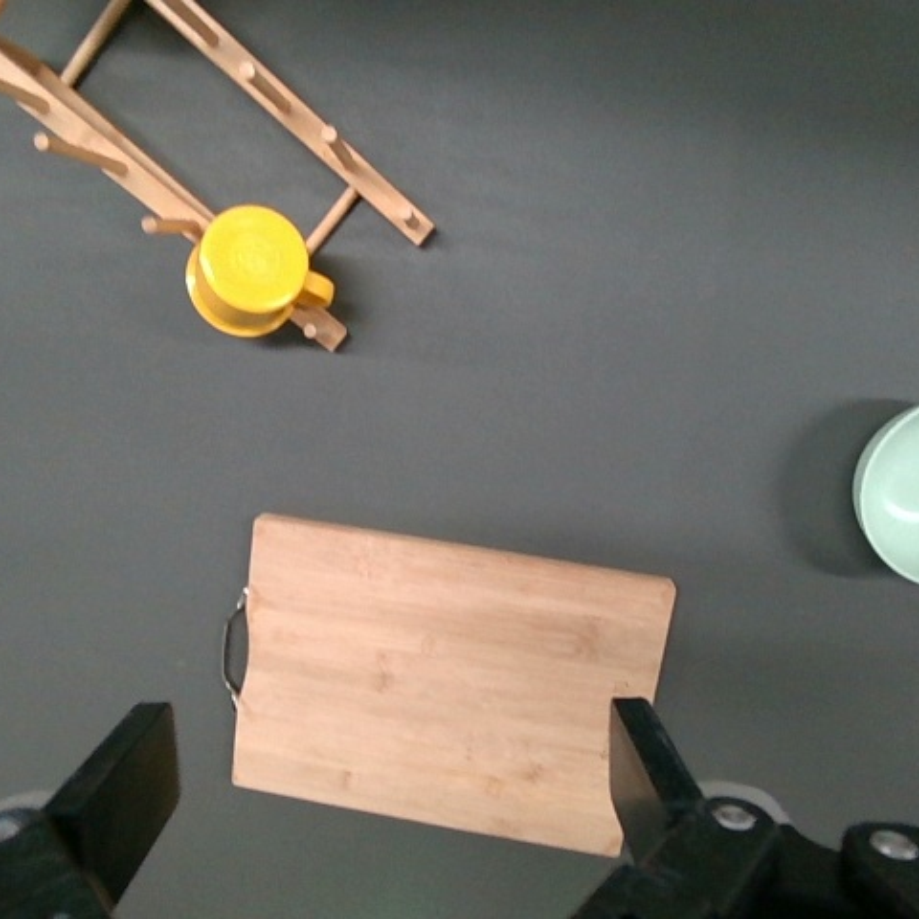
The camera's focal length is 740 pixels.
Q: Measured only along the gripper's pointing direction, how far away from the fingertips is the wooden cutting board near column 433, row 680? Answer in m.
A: ~0.421 meters.
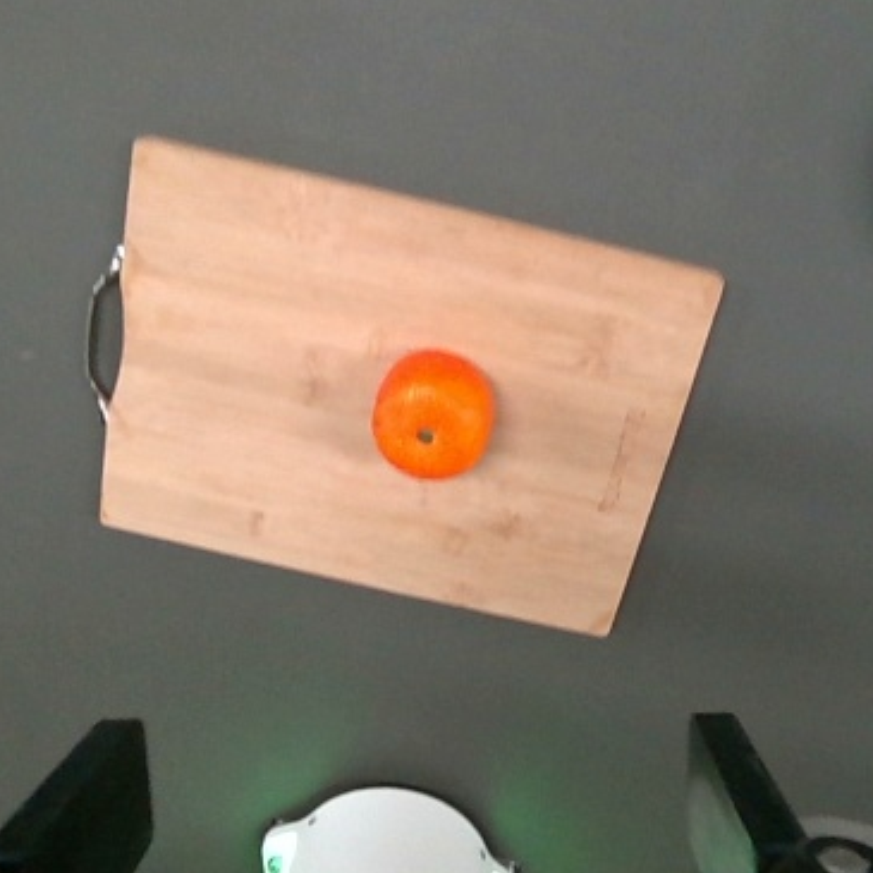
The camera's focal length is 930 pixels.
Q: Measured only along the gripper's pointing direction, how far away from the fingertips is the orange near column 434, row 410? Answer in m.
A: ~0.328 meters.
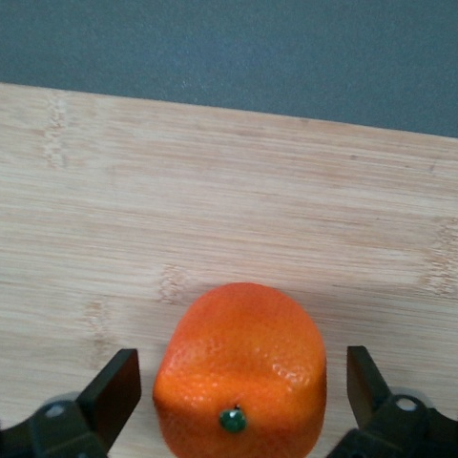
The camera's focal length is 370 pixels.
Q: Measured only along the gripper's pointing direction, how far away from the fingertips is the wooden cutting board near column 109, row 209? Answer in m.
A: ~0.012 meters.
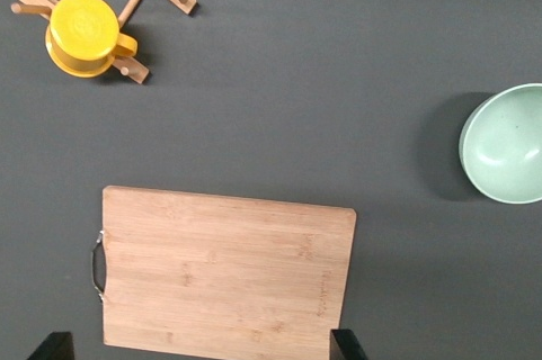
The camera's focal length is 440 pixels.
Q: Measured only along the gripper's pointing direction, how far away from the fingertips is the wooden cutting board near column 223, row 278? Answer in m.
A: ~0.425 meters.
